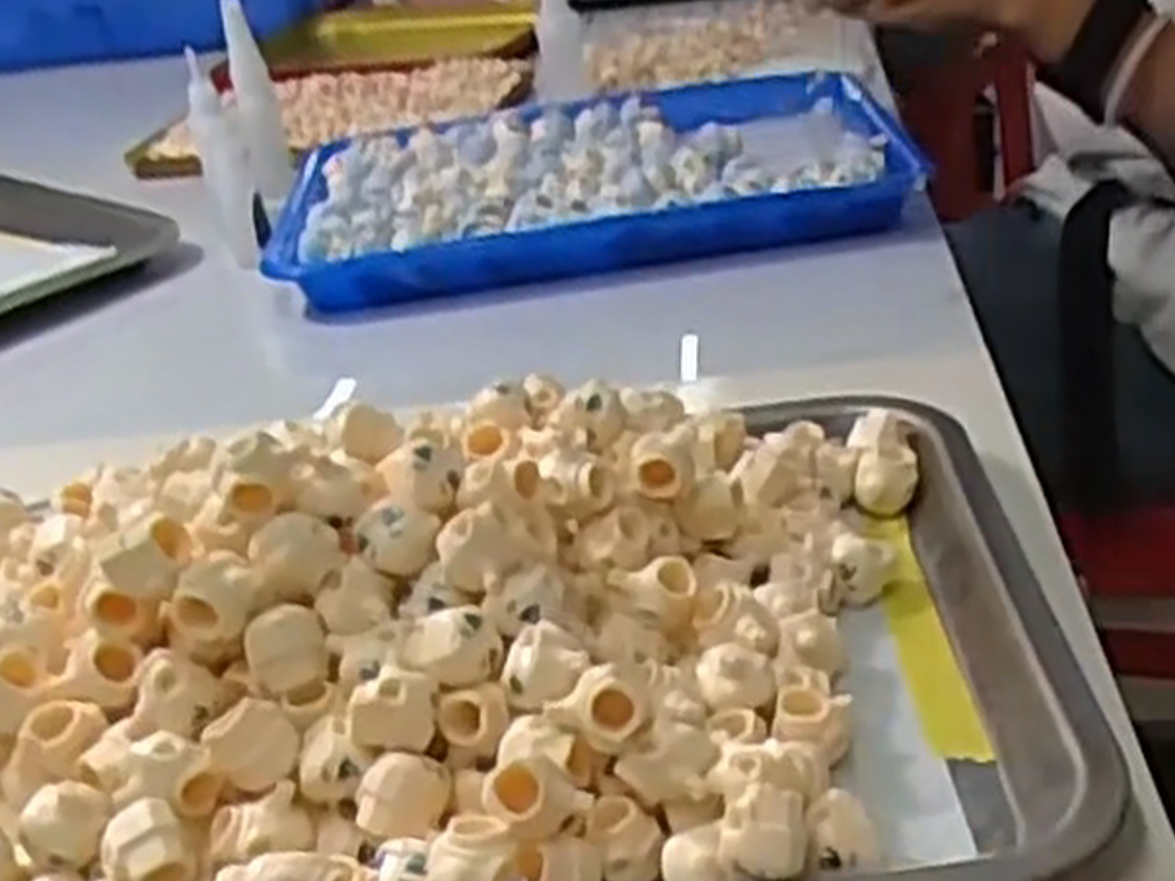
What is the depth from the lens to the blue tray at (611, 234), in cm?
81.3
